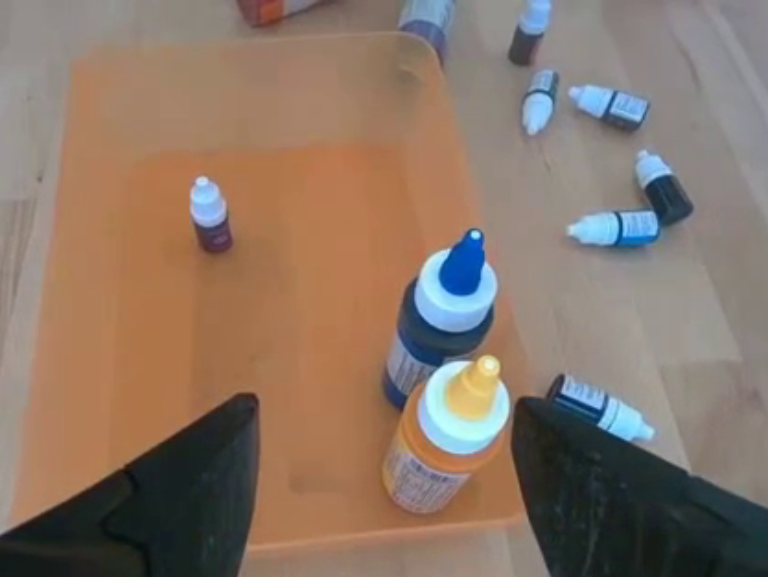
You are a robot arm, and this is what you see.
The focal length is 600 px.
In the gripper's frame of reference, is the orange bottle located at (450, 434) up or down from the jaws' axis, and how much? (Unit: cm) Shift 3.9 centimetres down.
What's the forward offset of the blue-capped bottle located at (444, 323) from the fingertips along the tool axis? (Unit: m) Estimated 0.103 metres.
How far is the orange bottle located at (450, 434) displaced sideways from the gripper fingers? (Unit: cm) About 2.4 centimetres right, I think.
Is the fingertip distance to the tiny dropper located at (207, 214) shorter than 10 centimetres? no
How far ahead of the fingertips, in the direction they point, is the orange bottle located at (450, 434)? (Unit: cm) 6.6 centimetres.
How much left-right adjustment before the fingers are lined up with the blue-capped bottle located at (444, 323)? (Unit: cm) Approximately 2.7 centimetres right.
